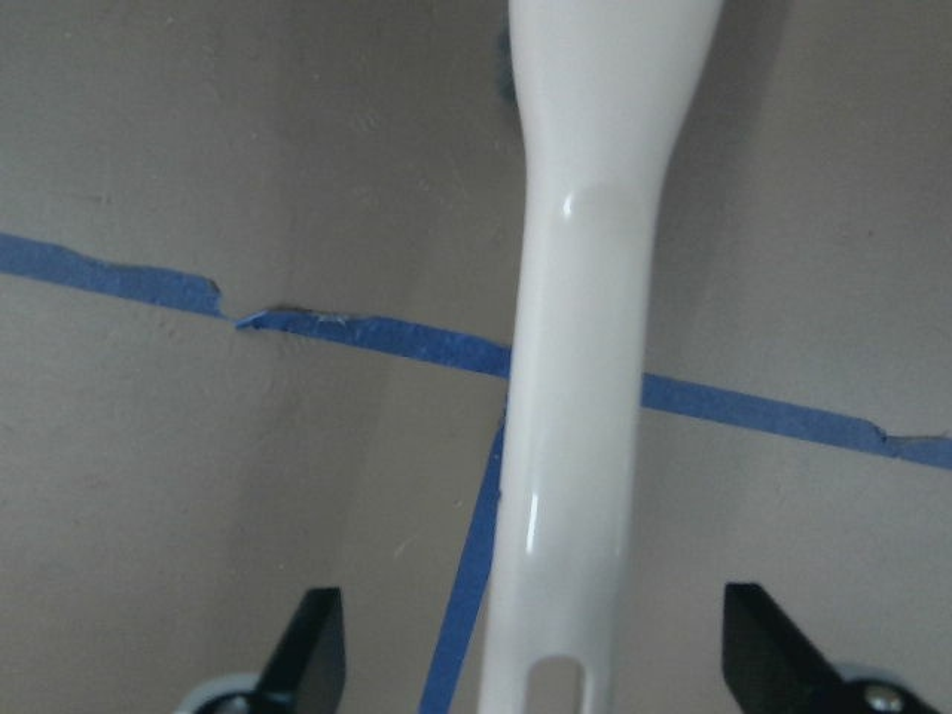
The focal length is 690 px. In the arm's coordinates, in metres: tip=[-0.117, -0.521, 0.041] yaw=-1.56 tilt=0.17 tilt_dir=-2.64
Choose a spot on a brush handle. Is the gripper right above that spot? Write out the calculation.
Brush handle: at (606, 67)
Going straight down, the gripper lands at: (508, 517)
Gap right in the picture: about 0.011 m
Gap up in the picture: about 0.114 m
Picture right, in the arm's axes = (cos(yaw), sin(yaw)) = (cos(-1.56), sin(-1.56)) = (0.011, -1.000)
Picture up, in the arm's axes = (-sin(yaw), cos(yaw)) = (1.000, 0.011)
Move = gap right * picture right + gap up * picture up = 0.011 * (0.011, -1.000) + 0.114 * (1.000, 0.011) = (0.114, -0.010) m
Target = tip + move = (-0.117, -0.521) + (0.114, -0.010) = (-0.003, -0.531) m
Distance to move = sqrt(0.114^2 + (-0.010)^2) = 0.114 m
Lined up (within 0.02 m)? 0.114 >= 0.02, so no
